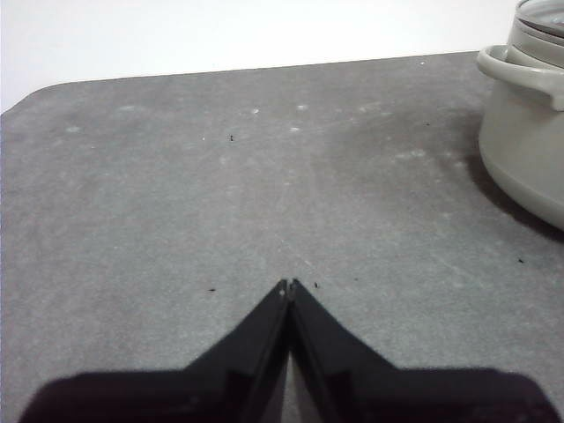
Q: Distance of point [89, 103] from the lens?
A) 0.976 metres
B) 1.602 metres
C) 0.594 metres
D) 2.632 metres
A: C)
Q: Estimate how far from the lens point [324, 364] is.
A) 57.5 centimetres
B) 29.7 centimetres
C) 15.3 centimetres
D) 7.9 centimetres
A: D)
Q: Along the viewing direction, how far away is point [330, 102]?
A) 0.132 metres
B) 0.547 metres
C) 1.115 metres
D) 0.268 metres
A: B)
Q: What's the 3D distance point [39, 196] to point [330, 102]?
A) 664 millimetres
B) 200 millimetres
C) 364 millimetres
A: C)
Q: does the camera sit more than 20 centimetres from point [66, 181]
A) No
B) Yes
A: B)
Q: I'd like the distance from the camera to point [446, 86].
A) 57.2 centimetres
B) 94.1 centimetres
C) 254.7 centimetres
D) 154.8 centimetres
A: A)
